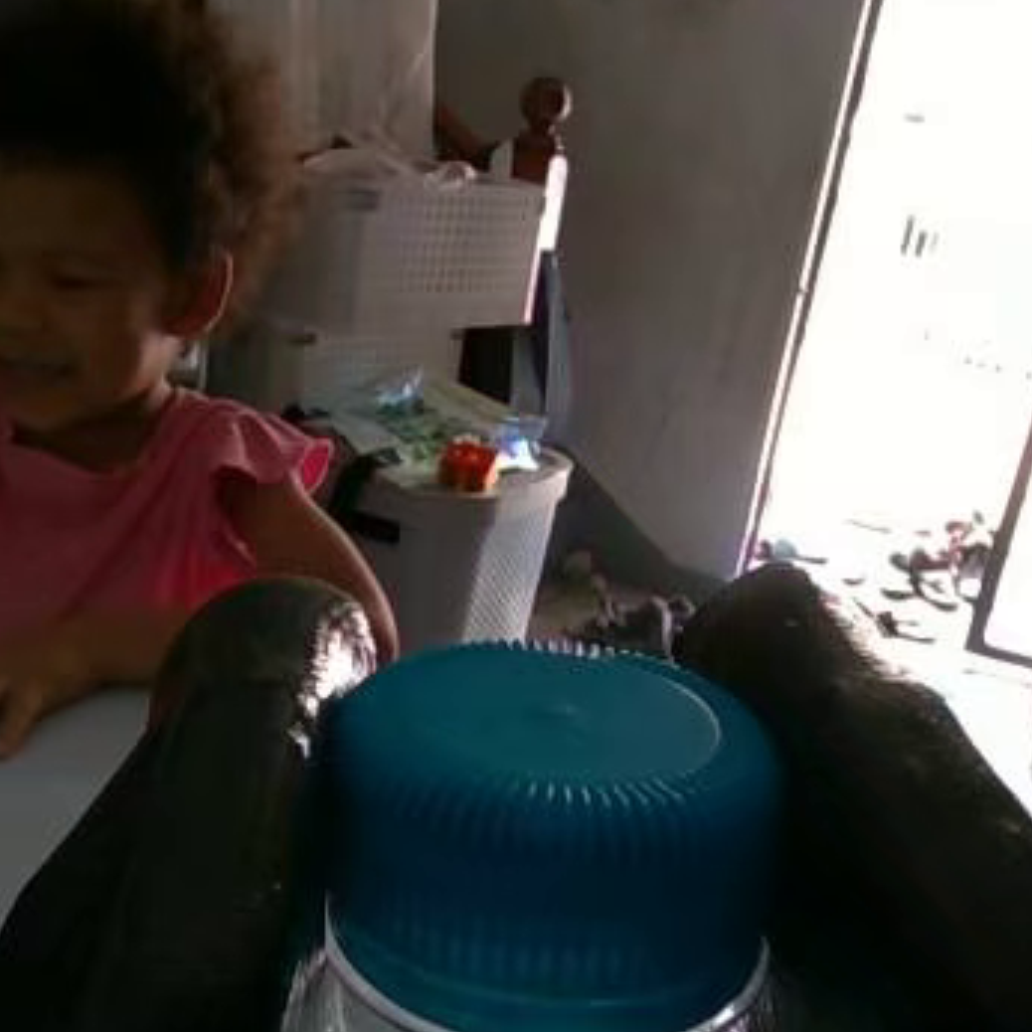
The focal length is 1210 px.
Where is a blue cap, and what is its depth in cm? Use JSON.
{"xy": [559, 815], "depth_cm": 6.5}
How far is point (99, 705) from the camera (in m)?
0.524
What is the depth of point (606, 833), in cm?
6.5
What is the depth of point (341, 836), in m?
0.072
